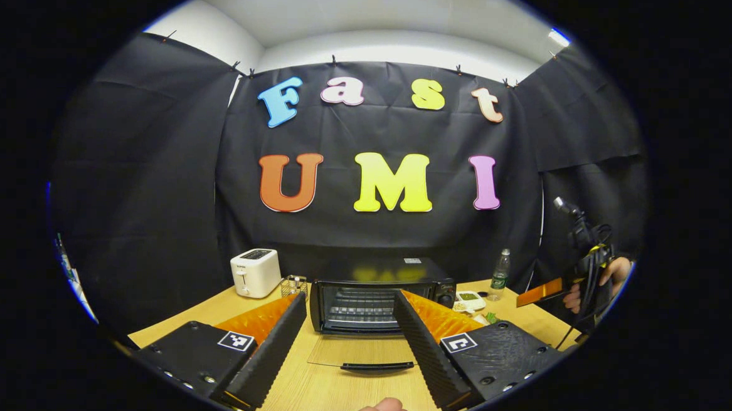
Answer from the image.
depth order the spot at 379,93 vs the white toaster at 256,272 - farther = spot at 379,93
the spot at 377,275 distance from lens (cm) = 43.4
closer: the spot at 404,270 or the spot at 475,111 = spot at 404,270
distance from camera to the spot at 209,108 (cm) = 64.4
